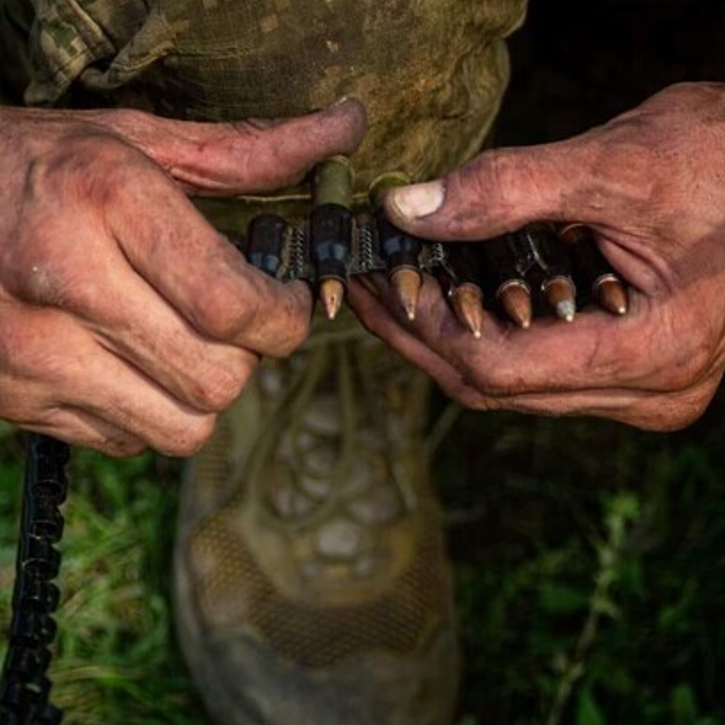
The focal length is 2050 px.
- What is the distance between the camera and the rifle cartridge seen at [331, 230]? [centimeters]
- approx. 83.3 cm
